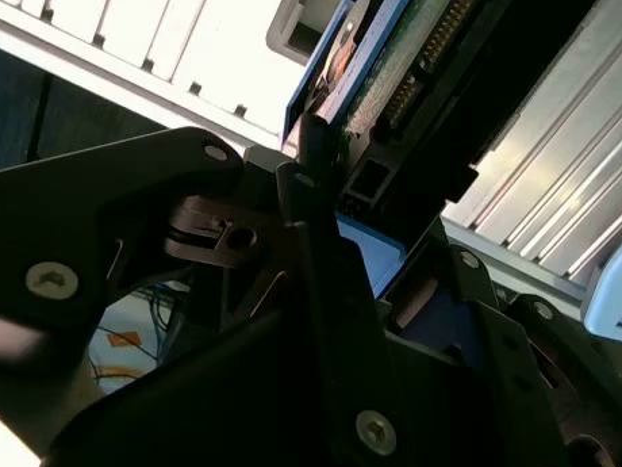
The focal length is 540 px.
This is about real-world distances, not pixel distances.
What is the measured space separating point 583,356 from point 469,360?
3.3cm

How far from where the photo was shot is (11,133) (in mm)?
1344

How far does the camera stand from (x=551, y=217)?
0.493 metres

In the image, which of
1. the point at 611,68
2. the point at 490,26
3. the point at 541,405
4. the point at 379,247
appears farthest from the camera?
the point at 611,68

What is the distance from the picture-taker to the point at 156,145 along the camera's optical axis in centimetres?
10.5

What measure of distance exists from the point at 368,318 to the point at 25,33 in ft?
1.411

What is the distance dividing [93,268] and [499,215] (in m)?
0.466

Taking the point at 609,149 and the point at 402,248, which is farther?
the point at 609,149

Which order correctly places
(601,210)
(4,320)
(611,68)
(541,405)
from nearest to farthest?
(4,320) < (541,405) < (611,68) < (601,210)

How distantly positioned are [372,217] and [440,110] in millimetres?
30

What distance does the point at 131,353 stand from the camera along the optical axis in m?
1.535

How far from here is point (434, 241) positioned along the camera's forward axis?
133mm

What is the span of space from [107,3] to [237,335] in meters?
0.387

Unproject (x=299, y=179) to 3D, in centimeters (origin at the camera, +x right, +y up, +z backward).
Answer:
(-0.2, 1.2, -11.7)

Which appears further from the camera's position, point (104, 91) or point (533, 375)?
point (104, 91)

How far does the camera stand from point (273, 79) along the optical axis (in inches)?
16.57

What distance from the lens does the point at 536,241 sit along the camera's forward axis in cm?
50.8

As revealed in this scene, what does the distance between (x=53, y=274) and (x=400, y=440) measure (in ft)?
0.164

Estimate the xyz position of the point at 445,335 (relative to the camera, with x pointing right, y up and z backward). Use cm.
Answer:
(2.7, -2.1, -11.0)

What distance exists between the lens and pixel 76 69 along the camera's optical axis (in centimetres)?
41.5

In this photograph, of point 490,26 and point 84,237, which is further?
point 490,26

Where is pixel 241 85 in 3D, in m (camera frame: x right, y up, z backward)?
(-0.056, 0.118, -0.425)

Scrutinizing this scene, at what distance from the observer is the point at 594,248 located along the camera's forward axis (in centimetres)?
51.5
